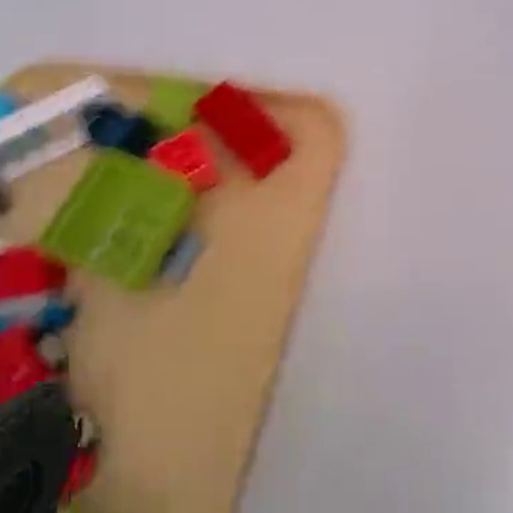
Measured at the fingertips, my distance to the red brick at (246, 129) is 253 millimetres.
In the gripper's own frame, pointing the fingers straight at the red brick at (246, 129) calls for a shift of 53 millimetres to the left and 27 millimetres down.
